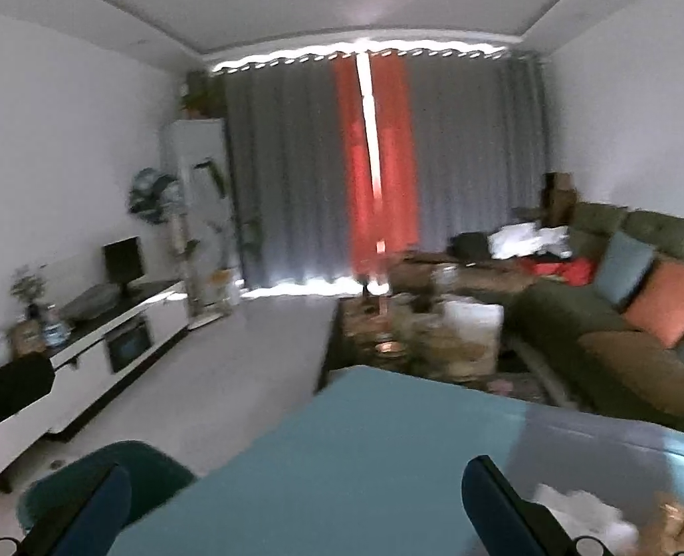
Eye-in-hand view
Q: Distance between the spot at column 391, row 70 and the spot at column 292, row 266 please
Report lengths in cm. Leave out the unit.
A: 213.6
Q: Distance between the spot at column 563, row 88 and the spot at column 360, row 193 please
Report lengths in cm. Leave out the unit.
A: 225.3
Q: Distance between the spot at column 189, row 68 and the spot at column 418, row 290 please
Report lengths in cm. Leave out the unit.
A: 303.5
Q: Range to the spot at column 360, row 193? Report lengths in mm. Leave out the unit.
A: 3750
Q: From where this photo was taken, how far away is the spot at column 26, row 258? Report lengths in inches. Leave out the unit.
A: 68.0
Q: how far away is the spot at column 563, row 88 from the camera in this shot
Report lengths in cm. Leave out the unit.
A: 309.4
